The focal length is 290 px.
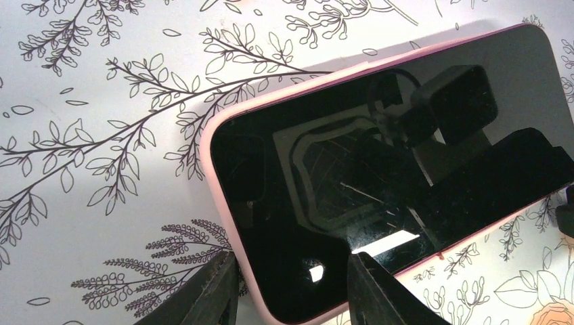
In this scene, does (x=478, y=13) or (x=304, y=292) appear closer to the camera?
(x=304, y=292)

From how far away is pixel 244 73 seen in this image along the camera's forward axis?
0.105m

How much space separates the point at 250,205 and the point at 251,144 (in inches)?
0.75

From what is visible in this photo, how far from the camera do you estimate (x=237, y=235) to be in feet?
0.297

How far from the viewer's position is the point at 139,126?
94mm

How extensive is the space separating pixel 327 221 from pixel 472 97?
0.079 meters

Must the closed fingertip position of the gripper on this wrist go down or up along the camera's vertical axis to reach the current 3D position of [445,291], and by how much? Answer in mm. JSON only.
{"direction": "down", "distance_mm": 20}

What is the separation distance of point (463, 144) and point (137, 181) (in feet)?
0.393

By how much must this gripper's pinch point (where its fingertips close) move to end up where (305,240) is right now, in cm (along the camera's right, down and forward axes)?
(0.4, -0.9, 0.1)

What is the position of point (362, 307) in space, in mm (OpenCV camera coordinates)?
(20, 39, 79)

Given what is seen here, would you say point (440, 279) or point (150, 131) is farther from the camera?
point (440, 279)

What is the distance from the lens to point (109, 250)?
8.9 centimetres

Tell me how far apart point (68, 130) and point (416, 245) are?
123mm

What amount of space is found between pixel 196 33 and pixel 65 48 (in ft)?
0.131

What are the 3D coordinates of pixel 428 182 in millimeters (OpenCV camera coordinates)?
(53, 8, 110)

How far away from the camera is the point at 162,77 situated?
0.097 meters

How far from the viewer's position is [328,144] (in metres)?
0.099

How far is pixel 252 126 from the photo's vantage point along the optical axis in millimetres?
92

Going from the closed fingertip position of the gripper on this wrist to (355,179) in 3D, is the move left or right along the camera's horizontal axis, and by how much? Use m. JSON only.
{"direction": "right", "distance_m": 0.022}

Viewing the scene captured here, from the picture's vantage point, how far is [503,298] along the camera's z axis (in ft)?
0.424

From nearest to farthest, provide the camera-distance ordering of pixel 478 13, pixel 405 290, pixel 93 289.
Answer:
pixel 405 290 < pixel 93 289 < pixel 478 13

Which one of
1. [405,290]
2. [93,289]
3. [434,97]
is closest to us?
[405,290]

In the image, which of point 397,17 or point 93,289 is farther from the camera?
point 397,17

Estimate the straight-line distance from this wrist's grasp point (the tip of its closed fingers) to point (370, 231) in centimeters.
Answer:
3.0

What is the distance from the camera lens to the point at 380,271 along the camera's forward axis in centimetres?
7.6

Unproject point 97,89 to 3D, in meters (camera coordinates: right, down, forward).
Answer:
(-0.060, -0.023, 0.092)

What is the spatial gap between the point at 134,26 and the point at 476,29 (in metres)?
0.148
